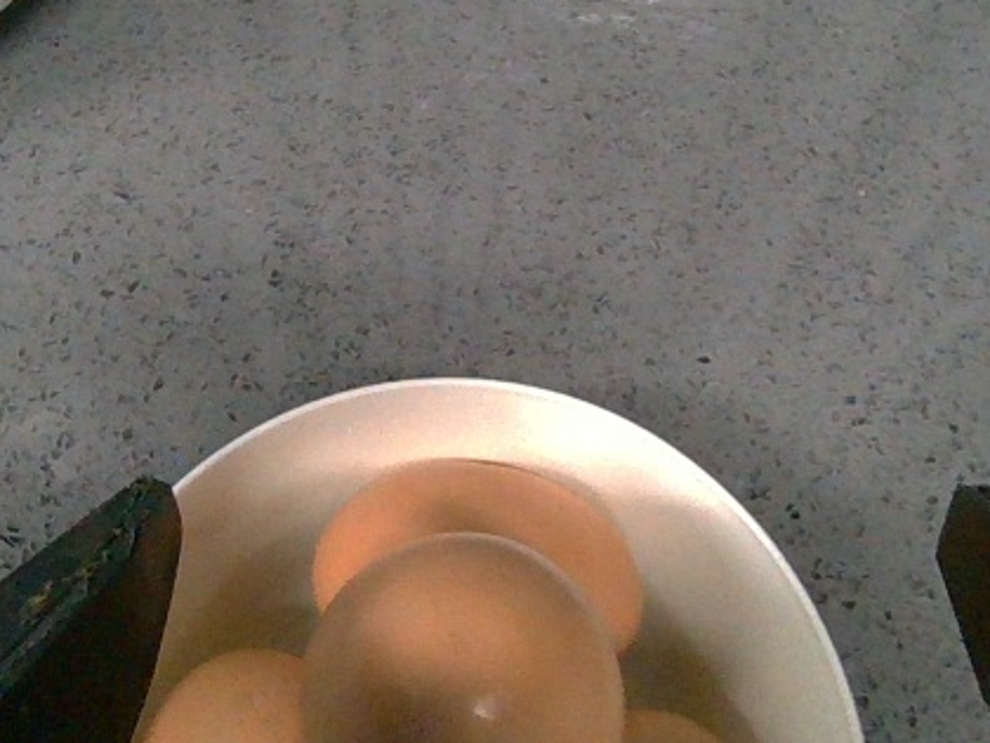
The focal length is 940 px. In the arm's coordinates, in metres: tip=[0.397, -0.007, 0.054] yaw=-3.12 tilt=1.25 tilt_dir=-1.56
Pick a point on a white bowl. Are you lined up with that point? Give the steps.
White bowl: pixel (734, 652)
Where the gripper would land, going straight down: (532, 574)
Offset right in the picture ≈ 0.036 m
Offset up in the picture ≈ 0.008 m (measured in the arm's xy plane; from this camera angle, the point appears below the landing spot)
Picture right, in the arm's axes = (cos(yaw), sin(yaw)) = (cos(-3.12), sin(-3.12)) = (-1.000, -0.022)
Picture up, in the arm's axes = (-sin(yaw), cos(yaw)) = (0.022, -1.000)
Move = offset right * picture right + offset up * picture up = 0.036 * (-1.000, -0.022) + 0.008 * (0.022, -1.000) = (-0.036, -0.009) m
Target = tip + move = (0.397, -0.007) + (-0.036, -0.009) = (0.361, -0.016) m
Distance to move = sqrt((-0.036)^2 + (-0.009)^2) = 0.037 m
Lined up (within 0.02 m)? 0.037 >= 0.02, so no
